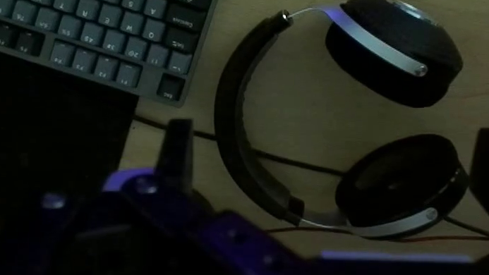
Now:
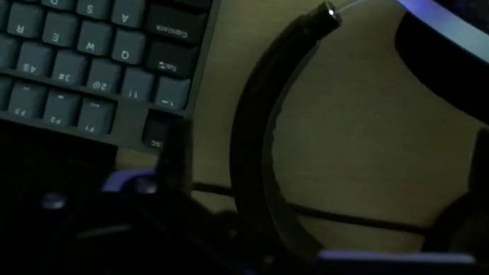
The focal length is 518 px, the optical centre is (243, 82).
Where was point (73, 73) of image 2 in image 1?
[116, 45]
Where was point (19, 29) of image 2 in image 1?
[84, 13]
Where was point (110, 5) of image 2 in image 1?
[144, 3]
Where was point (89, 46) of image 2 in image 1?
[128, 27]
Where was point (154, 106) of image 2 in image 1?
[167, 71]
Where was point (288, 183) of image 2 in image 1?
[254, 133]
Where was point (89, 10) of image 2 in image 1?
[130, 5]
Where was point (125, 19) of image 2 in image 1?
[153, 12]
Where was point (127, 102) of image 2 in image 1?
[149, 67]
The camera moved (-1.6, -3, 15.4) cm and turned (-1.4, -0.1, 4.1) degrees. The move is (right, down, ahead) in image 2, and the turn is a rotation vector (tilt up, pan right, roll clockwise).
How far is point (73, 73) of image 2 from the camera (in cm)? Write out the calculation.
In image 1: (116, 45)
Lens distortion: small
With the camera's turn undone = (116, 45) rotated by (1.4, 0.1, -4.1) degrees = (114, 41)
Disparity in x = 114 - 73 = 41 px
Pixels from centre = 114 - 243 = -129 px
Depth = (focal length × move right - pixels from centre × move ahead) / disparity = (518 × (-1.6) - (-129) × 15.4) / 41 = (-828.8 - (-1986.6)) / 41 = 1157.8 / 41 = 28.2 cm
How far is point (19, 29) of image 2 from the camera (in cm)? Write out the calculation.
In image 1: (84, 13)
Lens distortion: small
With the camera's turn undone = (84, 13) rotated by (1.4, 0.1, -4.1) degrees = (79, 12)
Disparity in x = 79 - 19 = 60 px
Pixels from centre = 79 - 243 = -164 px
Depth = (focal length × move right - pixels from centre × move ahead) / disparity = (518 × (-1.6) - (-164) × 15.4) / 60 = (-828.8 - (-2525.6)) / 60 = 1696.8 / 60 = 28.3 cm
